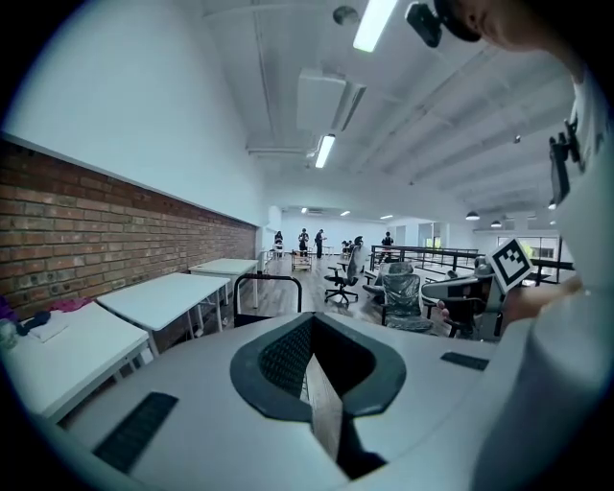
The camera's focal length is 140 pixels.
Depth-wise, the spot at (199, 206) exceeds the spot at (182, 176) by 0.4 meters.
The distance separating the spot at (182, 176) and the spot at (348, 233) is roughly 4.9 meters.
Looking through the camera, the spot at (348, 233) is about 5.1 meters away.
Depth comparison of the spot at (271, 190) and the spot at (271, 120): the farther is the spot at (271, 190).
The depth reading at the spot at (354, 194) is 4.2 meters.
